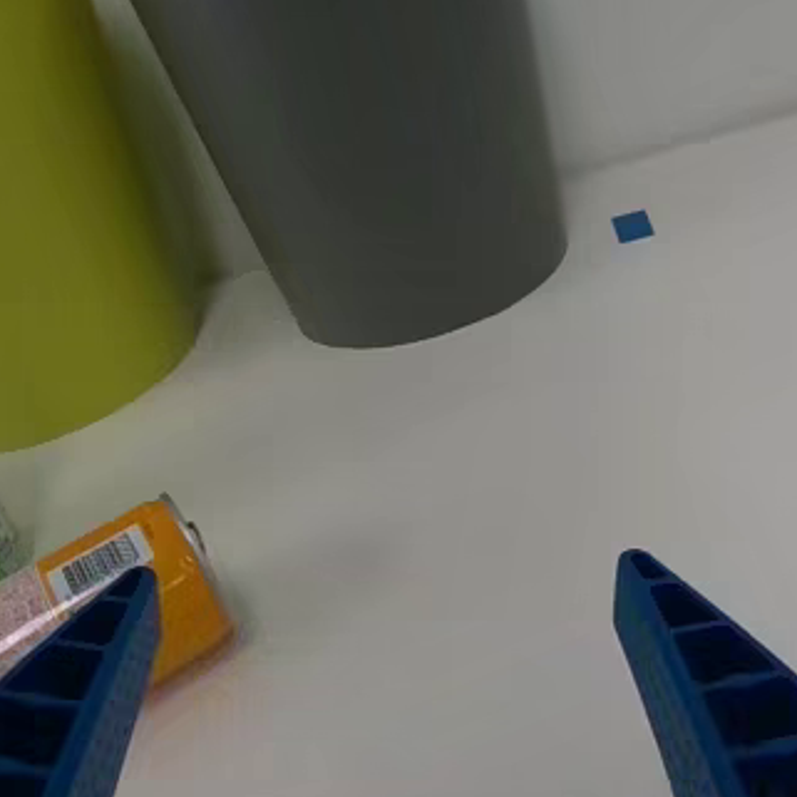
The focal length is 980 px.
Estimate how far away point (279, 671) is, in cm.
30.5
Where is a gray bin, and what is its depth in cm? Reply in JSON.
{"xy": [361, 58], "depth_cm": 41.6}
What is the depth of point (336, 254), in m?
0.47
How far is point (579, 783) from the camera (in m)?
0.24
